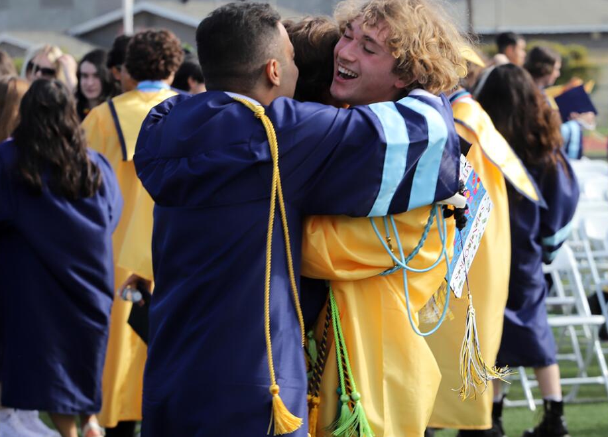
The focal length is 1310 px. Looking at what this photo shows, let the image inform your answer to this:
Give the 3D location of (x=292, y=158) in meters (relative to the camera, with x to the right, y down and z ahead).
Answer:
(-0.03, -0.14, 3.10)

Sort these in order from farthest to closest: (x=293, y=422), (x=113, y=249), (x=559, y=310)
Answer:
(x=559, y=310) > (x=113, y=249) > (x=293, y=422)

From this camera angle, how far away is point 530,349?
634 cm

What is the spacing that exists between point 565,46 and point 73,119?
38.3 m

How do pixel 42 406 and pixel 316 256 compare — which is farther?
pixel 42 406

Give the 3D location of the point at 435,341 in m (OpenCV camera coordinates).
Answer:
(0.54, 0.51, 5.39)

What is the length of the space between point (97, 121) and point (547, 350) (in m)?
2.55

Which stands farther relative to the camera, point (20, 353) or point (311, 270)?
point (20, 353)

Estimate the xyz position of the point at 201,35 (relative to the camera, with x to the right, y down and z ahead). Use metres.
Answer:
(-0.26, -0.46, 3.26)

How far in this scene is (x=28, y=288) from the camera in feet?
19.4

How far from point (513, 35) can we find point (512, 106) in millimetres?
5666

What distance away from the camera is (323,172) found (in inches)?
123

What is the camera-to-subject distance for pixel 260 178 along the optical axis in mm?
3109

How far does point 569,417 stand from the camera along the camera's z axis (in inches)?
297

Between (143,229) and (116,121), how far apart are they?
5.24 feet

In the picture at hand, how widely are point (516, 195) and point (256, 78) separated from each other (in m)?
3.22

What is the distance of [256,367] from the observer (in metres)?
3.08

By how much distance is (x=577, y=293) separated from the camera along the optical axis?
8.58 metres

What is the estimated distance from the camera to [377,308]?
3299mm

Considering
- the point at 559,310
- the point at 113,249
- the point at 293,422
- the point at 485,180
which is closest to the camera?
the point at 293,422

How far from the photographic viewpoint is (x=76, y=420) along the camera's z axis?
768cm

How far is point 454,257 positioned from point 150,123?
0.88 meters

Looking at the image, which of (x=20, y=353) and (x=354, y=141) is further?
(x=20, y=353)
